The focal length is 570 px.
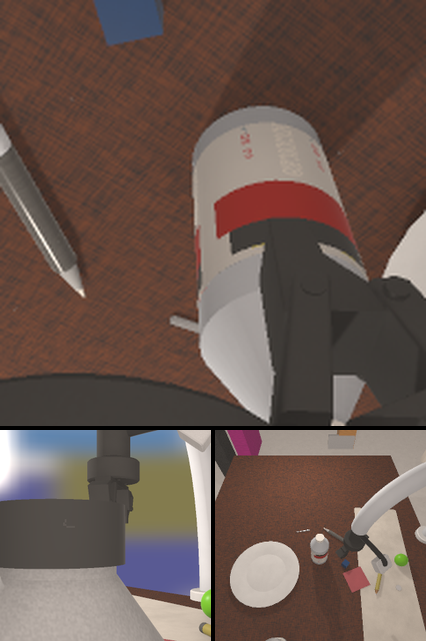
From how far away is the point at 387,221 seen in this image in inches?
13.75

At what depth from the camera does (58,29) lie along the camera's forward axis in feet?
0.831

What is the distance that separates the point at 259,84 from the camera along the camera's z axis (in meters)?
0.280

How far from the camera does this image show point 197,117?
29.1 centimetres
